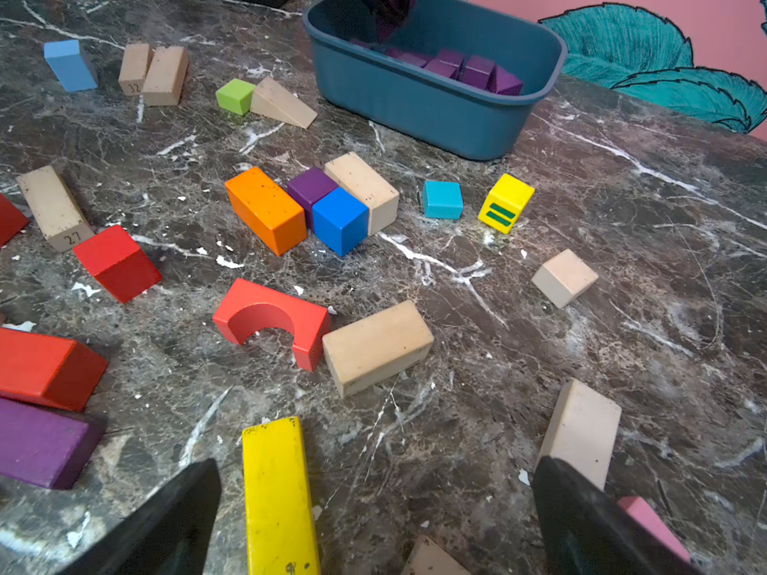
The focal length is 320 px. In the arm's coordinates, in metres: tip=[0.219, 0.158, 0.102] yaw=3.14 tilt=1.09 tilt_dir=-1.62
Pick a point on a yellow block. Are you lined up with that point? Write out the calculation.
Yellow block: at (278, 492)
Where the gripper would land if lowered straight down: (358, 508)
Gap right in the image ~ -0.040 m
Gap up in the image ~ 0.005 m
Image right, in the arm's axes = (cos(yaw), sin(yaw)) = (cos(3.14), sin(3.14)) = (-1.000, 0.002)
Image up, in the arm's axes = (-sin(yaw), cos(yaw)) = (-0.002, -1.000)
Move = gap right * image right + gap up * image up = -0.040 * (-1.000, 0.002) + 0.005 * (-0.002, -1.000) = (0.040, -0.005) m
Target = tip + move = (0.219, 0.158) + (0.040, -0.005) = (0.259, 0.153) m
Length of the move = sqrt(0.040**2 + (-0.005)**2) = 0.040 m
Lined up (within 0.02 m)? 0.040 >= 0.02, so no
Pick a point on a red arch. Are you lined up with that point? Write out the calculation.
Red arch: at (272, 318)
Where the gripper would land if lowered straight down: (358, 508)
Gap right in the image ~ -0.058 m
Gap up in the image ~ 0.094 m
Image right, in the arm's axes = (cos(yaw), sin(yaw)) = (cos(3.14), sin(3.14)) = (-1.000, 0.002)
Image up, in the arm's axes = (-sin(yaw), cos(yaw)) = (-0.002, -1.000)
Move = gap right * image right + gap up * image up = -0.058 * (-1.000, 0.002) + 0.094 * (-0.002, -1.000) = (0.058, -0.094) m
Target = tip + move = (0.219, 0.158) + (0.058, -0.094) = (0.277, 0.064) m
Length of the move = sqrt(0.058**2 + (-0.094)**2) = 0.110 m
Lined up (within 0.02 m)? 0.110 >= 0.02, so no
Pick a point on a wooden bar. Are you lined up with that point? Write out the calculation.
Wooden bar: at (376, 346)
Where the gripper would land if lowered straight down: (358, 508)
Gap right in the image ~ 0.007 m
Gap up in the image ~ 0.071 m
Image right, in the arm's axes = (cos(yaw), sin(yaw)) = (cos(3.14), sin(3.14)) = (-1.000, 0.002)
Image up, in the arm's axes = (-sin(yaw), cos(yaw)) = (-0.002, -1.000)
Move = gap right * image right + gap up * image up = 0.007 * (-1.000, 0.002) + 0.071 * (-0.002, -1.000) = (-0.007, -0.071) m
Target = tip + move = (0.219, 0.158) + (-0.007, -0.071) = (0.212, 0.087) m
Length of the move = sqrt((-0.007)**2 + (-0.071)**2) = 0.071 m
Lined up (within 0.02 m)? 0.071 >= 0.02, so no
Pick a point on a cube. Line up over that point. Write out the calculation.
Cube: at (310, 186)
Where the gripper would land if lowered straight down: (358, 508)
Gap right in the image ~ -0.044 m
Gap up in the image ~ 0.193 m
Image right, in the arm's axes = (cos(yaw), sin(yaw)) = (cos(3.14), sin(3.14)) = (-1.000, 0.002)
Image up, in the arm's axes = (-sin(yaw), cos(yaw)) = (-0.002, -1.000)
Move = gap right * image right + gap up * image up = -0.044 * (-1.000, 0.002) + 0.193 * (-0.002, -1.000) = (0.044, -0.193) m
Target = tip + move = (0.219, 0.158) + (0.044, -0.193) = (0.263, -0.035) m
Length of the move = sqrt(0.044**2 + (-0.193)**2) = 0.198 m
Lined up to begin with (within 0.02 m)? 0.198 >= 0.02, so no
